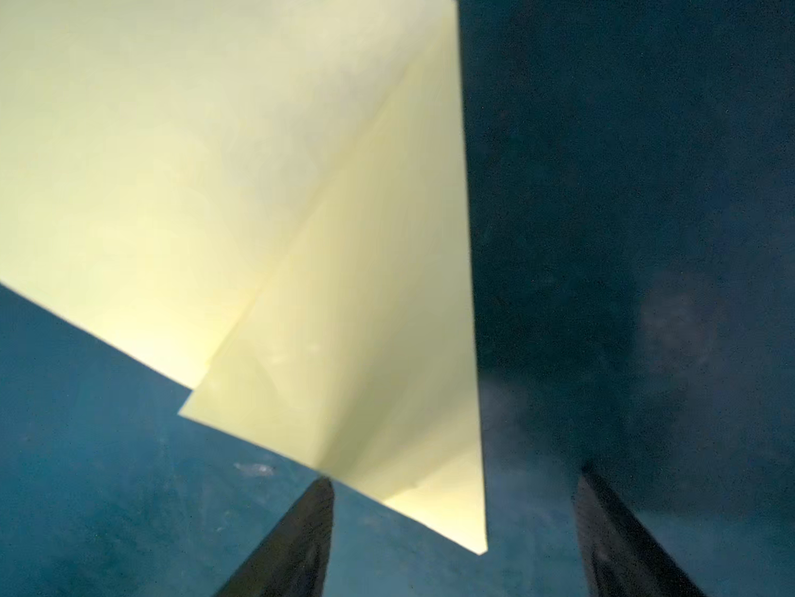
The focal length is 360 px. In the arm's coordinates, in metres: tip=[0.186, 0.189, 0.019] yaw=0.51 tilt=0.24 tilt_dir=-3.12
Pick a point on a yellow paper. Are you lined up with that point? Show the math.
Yellow paper: pixel (341, 378)
Spot straight below the gripper: (448, 465)
Gap right in the image ~ -0.029 m
Gap up in the image ~ 0.026 m
Image right, in the arm's axes = (cos(yaw), sin(yaw)) = (cos(0.51), sin(0.51)) = (0.873, 0.488)
Image up, in the arm's axes = (-sin(yaw), cos(yaw)) = (-0.488, 0.873)
Move = gap right * image right + gap up * image up = -0.029 * (0.873, 0.488) + 0.026 * (-0.488, 0.873) = (-0.038, 0.009) m
New position = tip + move = (0.186, 0.189) + (-0.038, 0.009) = (0.148, 0.198) m
Distance to move = sqrt((-0.038)**2 + 0.009**2) = 0.039 m
Lined up (within 0.02 m)? 0.039 >= 0.02, so no
